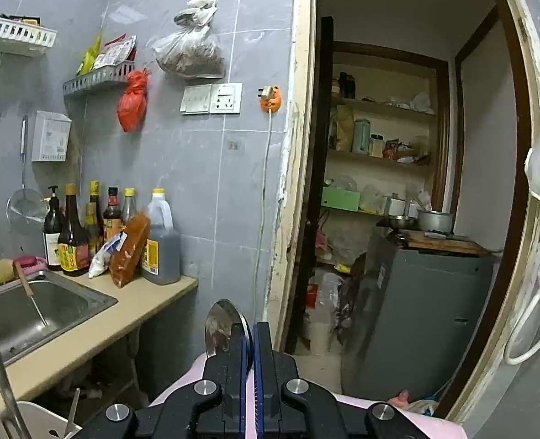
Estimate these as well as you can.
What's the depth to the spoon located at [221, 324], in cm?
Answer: Approximately 12.2 cm.
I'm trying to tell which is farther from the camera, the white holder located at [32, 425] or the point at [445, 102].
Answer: The point at [445, 102].
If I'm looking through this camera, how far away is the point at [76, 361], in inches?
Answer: Approximately 13.4 in.
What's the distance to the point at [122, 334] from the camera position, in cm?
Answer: Approximately 46.3 cm.
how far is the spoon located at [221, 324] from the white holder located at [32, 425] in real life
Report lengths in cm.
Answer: Approximately 22.6 cm.
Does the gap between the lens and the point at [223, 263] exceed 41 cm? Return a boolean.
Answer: True
